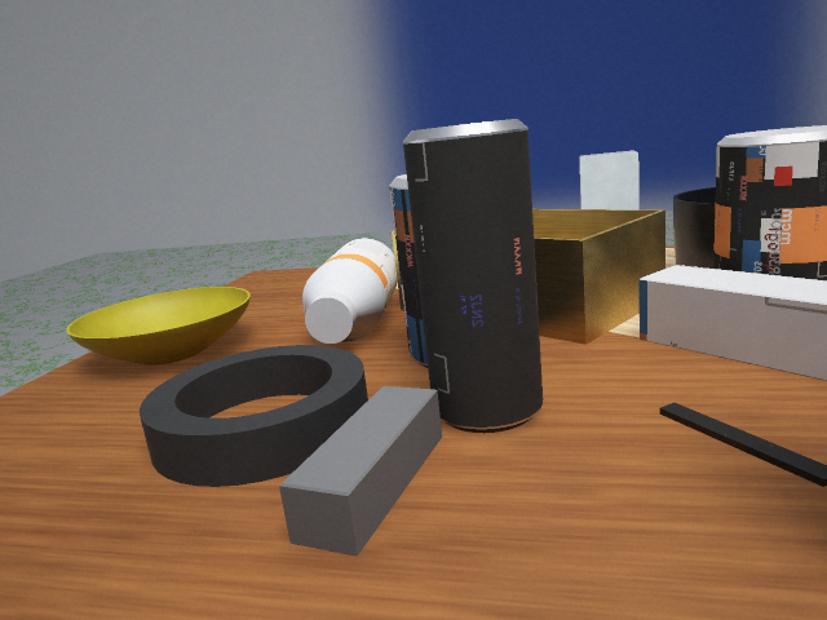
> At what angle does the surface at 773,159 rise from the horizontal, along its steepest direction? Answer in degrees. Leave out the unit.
90
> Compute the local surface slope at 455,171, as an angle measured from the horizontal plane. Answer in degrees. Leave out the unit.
90
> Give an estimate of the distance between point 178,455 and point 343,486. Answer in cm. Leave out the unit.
9.5
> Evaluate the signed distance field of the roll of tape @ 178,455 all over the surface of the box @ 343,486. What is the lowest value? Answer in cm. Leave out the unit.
1.3
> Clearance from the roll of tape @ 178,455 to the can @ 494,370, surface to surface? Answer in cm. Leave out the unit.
3.2
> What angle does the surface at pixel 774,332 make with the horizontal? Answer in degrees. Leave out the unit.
90
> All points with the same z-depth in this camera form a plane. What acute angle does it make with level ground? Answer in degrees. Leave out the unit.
74
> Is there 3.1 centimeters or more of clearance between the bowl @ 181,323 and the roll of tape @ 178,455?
Yes.
